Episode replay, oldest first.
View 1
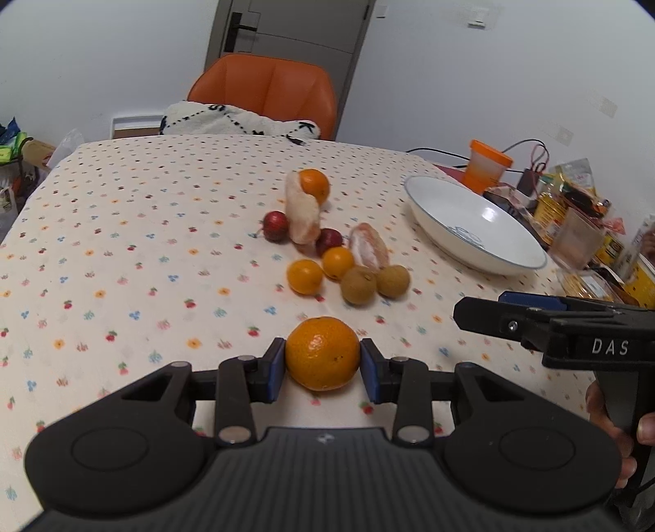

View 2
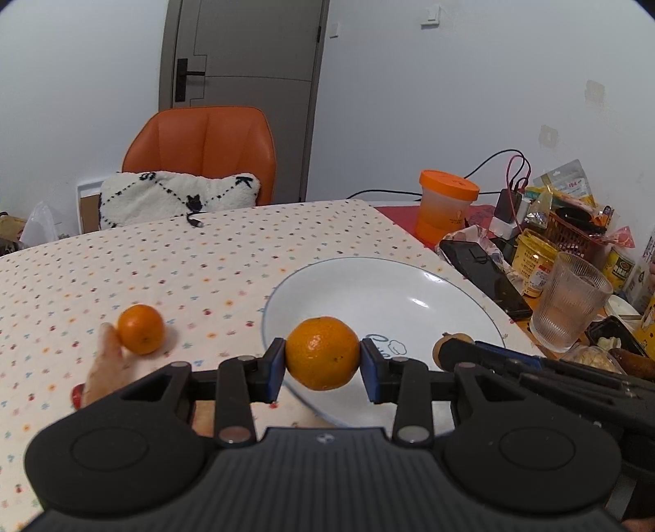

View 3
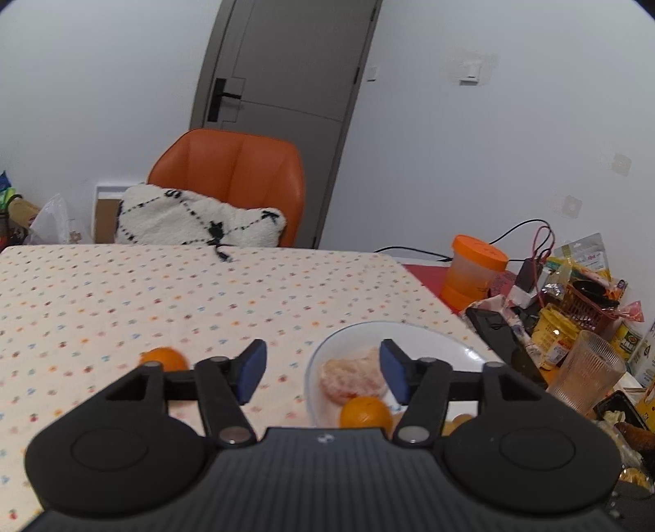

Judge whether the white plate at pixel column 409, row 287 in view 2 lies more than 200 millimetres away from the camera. yep
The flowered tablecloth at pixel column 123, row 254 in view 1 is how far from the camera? Looking through the camera, the flowered tablecloth at pixel column 123, row 254 in view 1 is about 200 millimetres away.
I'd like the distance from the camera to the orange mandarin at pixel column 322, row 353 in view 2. Relative to the camera, the orange mandarin at pixel column 322, row 353 in view 2 sits at a depth of 135 millimetres.
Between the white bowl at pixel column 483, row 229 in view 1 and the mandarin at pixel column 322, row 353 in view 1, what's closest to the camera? From the camera's viewpoint, the closer of the white bowl at pixel column 483, row 229 in view 1 and the mandarin at pixel column 322, row 353 in view 1 is the mandarin.
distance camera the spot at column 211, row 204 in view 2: Relative to the camera, the spot at column 211, row 204 in view 2 sits at a depth of 751 millimetres.
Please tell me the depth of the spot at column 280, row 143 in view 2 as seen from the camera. The distance from the camera to the spot at column 280, row 143 in view 2 is 1660 millimetres.
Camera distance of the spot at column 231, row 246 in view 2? The camera depth at the spot at column 231, row 246 in view 2 is 394 millimetres.
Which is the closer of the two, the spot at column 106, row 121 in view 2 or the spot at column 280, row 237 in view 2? Of the spot at column 106, row 121 in view 2 and the spot at column 280, row 237 in view 2, the shallower in depth is the spot at column 280, row 237 in view 2.
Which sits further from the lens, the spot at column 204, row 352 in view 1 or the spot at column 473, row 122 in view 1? From the camera's viewpoint, the farther of the spot at column 473, row 122 in view 1 and the spot at column 204, row 352 in view 1 is the spot at column 473, row 122 in view 1.
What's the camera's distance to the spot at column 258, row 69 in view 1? The distance between the lens and the spot at column 258, row 69 in view 1 is 826 millimetres.
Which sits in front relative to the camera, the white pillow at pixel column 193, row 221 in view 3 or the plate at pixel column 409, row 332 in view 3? Looking at the white pillow at pixel column 193, row 221 in view 3 and the plate at pixel column 409, row 332 in view 3, what sits nearer the lens is the plate.
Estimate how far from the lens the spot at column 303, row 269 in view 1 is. The depth of the spot at column 303, row 269 in view 1 is 209 millimetres.
